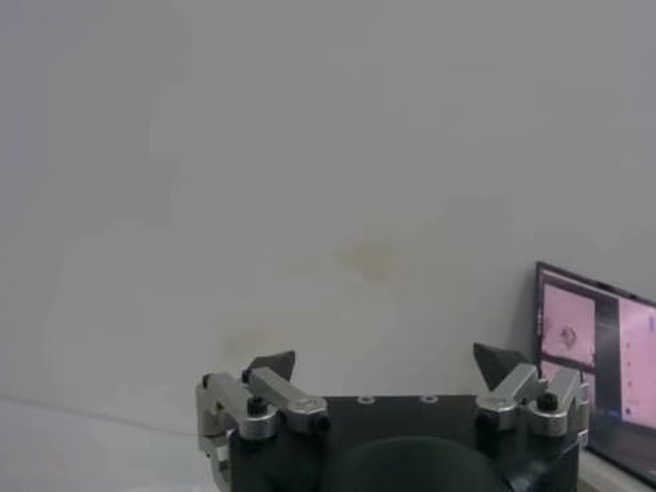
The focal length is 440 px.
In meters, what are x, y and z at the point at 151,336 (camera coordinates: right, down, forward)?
(-0.246, 0.127, 0.639)

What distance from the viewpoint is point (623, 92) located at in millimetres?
810

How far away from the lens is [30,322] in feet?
2.022

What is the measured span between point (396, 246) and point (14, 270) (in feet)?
1.762

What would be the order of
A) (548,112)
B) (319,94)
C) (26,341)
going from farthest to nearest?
(548,112)
(319,94)
(26,341)

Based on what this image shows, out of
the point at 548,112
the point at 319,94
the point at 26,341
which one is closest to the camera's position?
the point at 26,341

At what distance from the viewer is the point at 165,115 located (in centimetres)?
67.2

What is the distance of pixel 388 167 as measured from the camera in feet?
2.352

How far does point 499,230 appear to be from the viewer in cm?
74.6

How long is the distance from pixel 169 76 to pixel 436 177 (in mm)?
441

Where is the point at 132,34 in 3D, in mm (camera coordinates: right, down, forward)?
(-288, -314, 683)

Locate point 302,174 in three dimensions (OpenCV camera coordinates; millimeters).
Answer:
(-38, -111, 692)

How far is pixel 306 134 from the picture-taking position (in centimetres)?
69.7

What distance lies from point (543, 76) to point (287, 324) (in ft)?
2.085

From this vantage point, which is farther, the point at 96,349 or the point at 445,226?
the point at 445,226

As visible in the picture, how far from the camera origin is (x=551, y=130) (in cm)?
77.8

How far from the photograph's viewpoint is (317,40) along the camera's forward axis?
0.710m

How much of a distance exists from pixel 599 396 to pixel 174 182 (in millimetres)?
755

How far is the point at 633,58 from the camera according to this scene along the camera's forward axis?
818 millimetres

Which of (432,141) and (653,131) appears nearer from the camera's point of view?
(432,141)

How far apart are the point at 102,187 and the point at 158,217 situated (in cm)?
8.6

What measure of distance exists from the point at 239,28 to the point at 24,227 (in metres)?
0.420

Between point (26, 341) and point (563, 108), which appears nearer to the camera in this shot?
point (26, 341)
